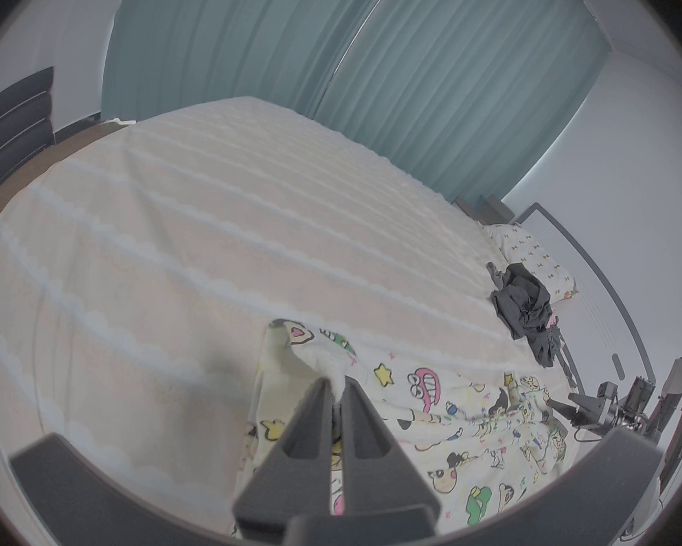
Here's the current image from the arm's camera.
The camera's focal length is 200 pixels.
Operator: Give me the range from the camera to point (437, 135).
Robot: 1.125 meters.
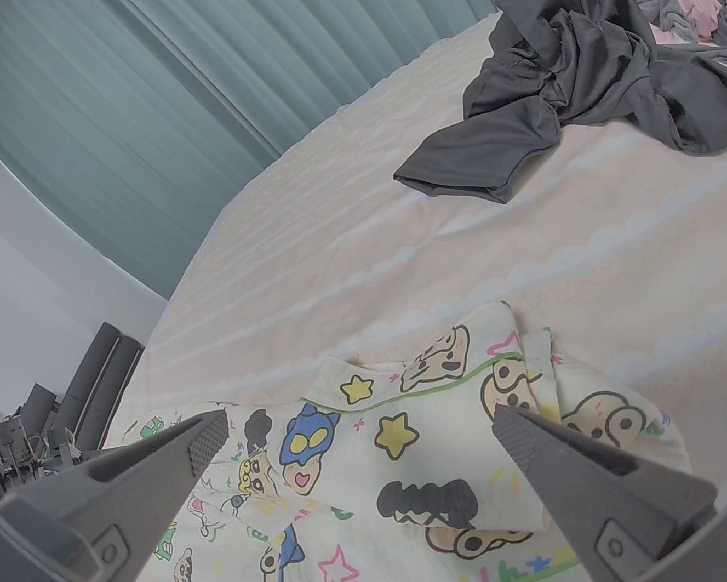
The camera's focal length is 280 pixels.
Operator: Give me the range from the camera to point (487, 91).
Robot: 0.244 meters.
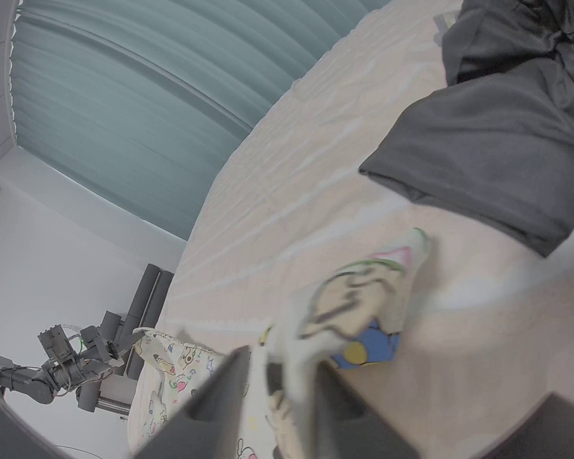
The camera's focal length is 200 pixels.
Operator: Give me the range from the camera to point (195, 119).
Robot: 1.193 meters.
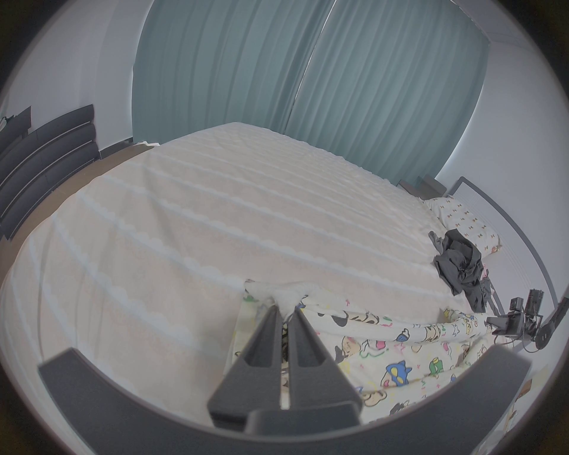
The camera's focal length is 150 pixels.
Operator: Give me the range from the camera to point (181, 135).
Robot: 1.201 meters.
